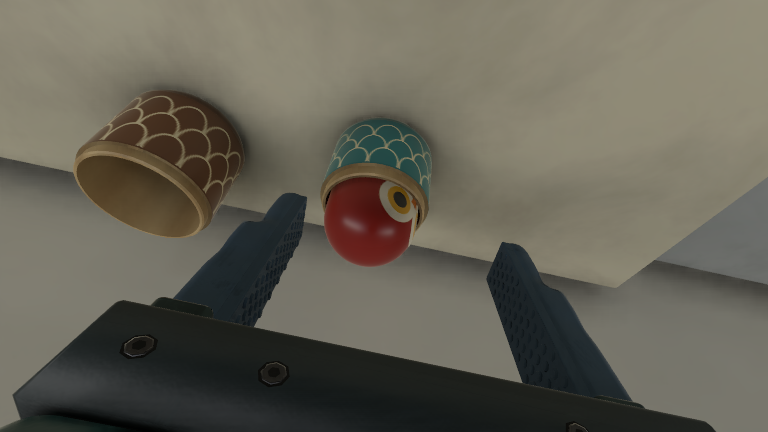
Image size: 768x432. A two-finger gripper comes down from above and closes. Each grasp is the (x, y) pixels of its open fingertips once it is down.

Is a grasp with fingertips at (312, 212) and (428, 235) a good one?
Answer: Yes

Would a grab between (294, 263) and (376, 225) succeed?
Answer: No

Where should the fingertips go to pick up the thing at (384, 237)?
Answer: [[311, 192], [433, 225]]

